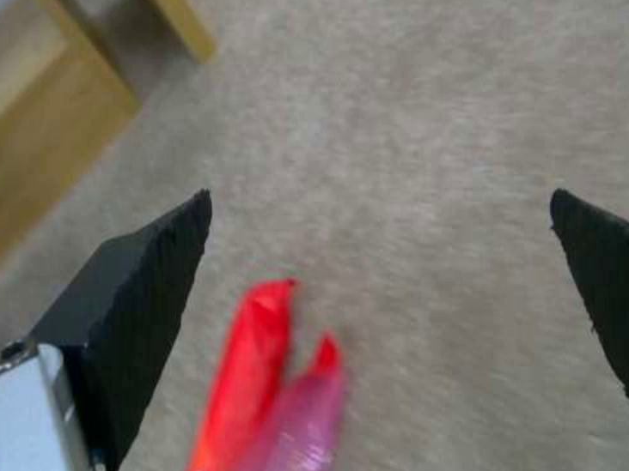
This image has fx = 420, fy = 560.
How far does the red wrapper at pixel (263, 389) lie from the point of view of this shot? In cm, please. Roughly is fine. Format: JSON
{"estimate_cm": 25}
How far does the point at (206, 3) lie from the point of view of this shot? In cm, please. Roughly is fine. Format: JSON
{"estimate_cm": 60}
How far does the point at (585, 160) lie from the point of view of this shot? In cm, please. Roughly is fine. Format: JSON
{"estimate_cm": 25}
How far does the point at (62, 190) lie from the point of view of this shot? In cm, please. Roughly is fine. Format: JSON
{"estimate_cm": 53}
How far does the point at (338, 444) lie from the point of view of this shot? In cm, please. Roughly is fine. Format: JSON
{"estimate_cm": 24}
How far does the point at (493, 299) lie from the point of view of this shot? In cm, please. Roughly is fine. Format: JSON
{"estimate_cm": 24}
